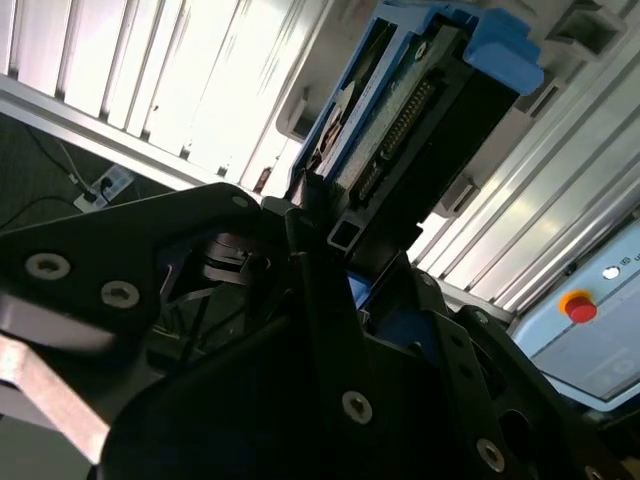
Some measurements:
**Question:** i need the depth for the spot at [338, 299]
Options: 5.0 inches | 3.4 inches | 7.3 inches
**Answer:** 3.4 inches

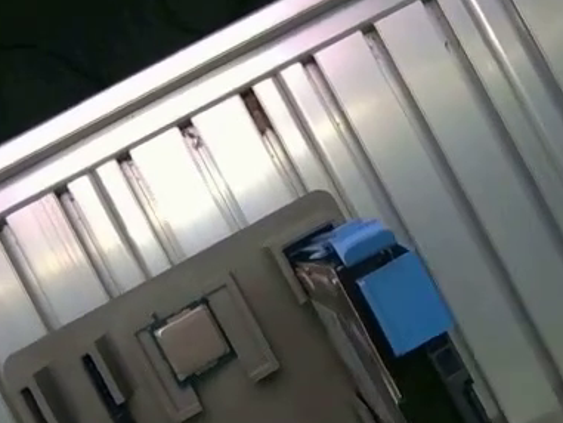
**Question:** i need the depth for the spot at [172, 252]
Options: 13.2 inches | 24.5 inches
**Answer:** 13.2 inches

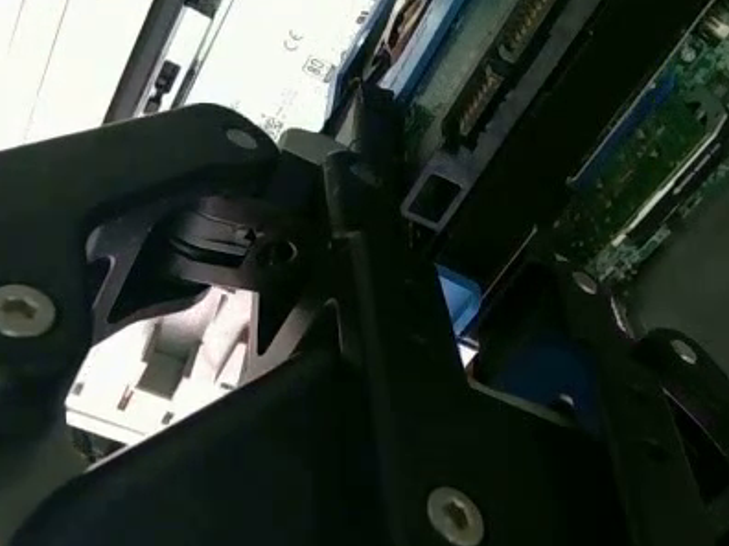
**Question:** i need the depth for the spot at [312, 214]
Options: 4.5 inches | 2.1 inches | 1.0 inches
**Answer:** 4.5 inches

